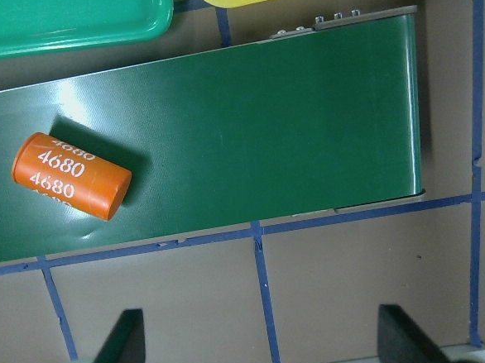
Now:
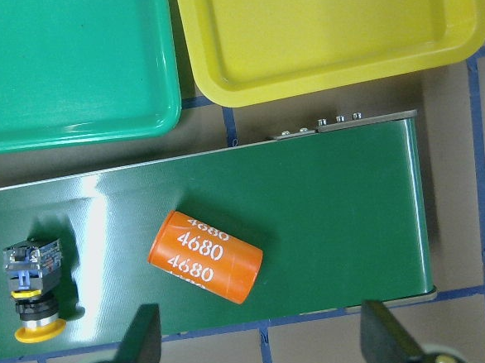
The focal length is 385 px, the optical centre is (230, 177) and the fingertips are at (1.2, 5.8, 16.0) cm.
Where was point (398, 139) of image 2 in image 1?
[397, 36]
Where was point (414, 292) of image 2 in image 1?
[403, 193]
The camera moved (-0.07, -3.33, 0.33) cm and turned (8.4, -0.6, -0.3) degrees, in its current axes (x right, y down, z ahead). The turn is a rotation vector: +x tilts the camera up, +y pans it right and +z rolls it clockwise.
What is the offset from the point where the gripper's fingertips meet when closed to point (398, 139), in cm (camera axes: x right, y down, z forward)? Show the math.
Same point in image 1: (397, 36)
Lens distortion: small
With the camera's turn undone = (397, 36) rotated by (-8.4, 0.6, 0.3) degrees = (395, 98)
Disparity in y = 98 − 139 = -41 px
Pixels from centre = 98 − 177 = -79 px
Depth = (focal length × move down − pixels from centre × move ahead) ÷ disparity = (385 × (-3.33) − (-79) × 0.33) ÷ (-41) = (-1282.05 − (-26.07)) ÷ (-41) = -1255.98 ÷ (-41) = 30.6 cm
Right of the camera = (x − centre x) × depth ÷ focal length = (398 − 230) × 30.6 ÷ 385 = 13.4 cm
Down from the camera = (y − centre y) × depth ÷ focal length = (139 − 177) × 30.6 ÷ 385 = -3.0 cm
Offset = (right, down, depth) − fingertips = (13.4, -3.0, 30.6) − (1.2, 5.8, 16.0) = (12.2, -8.8, 14.6) cm
Between the fingers? no
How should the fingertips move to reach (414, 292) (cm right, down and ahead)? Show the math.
Same point in image 1: (403, 193)
Lens distortion: small
With the camera's turn undone = (403, 193) rotated by (-8.4, 0.6, 0.3) degrees = (411, 251)
Disparity in y = 251 − 292 = -41 px
Pixels from centre = 251 − 177 = 74 px
Depth = (focal length × move down − pixels from centre × move ahead) ÷ disparity = (385 × (-3.33) − 74 × 0.33) ÷ (-41) = (-1282.05 − 24.42) ÷ (-41) = -1306.47 ÷ (-41) = 31.9 cm
Right of the camera = (x − centre x) × depth ÷ focal length = (414 − 230) × 31.9 ÷ 385 = 15.2 cm
Down from the camera = (y − centre y) × depth ÷ focal length = (292 − 177) × 31.9 ÷ 385 = 9.5 cm
Offset = (right, down, depth) − fingertips = (15.2, 9.5, 31.9) − (1.2, 5.8, 16.0) = (14.0, 3.7, 15.9) cm
Between the fingers? no
